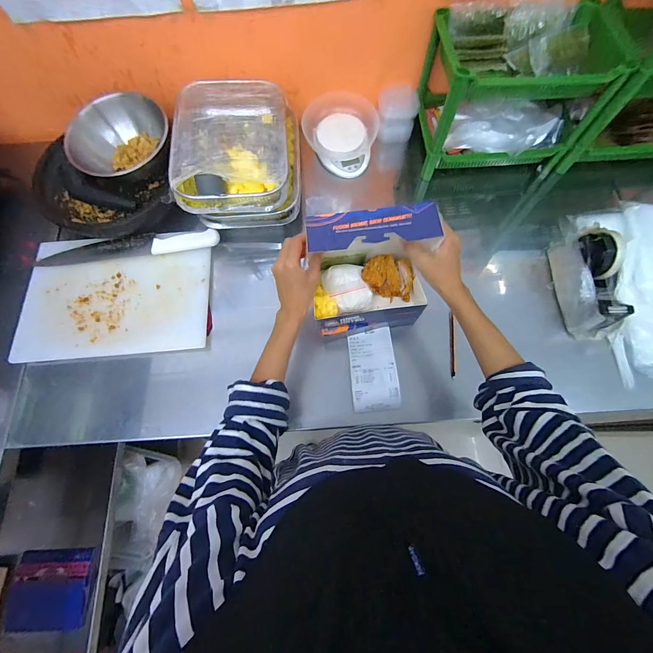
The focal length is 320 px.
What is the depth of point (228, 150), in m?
0.576
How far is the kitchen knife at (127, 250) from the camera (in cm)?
61.6
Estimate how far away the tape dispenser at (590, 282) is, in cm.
55.1
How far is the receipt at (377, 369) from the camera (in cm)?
55.0
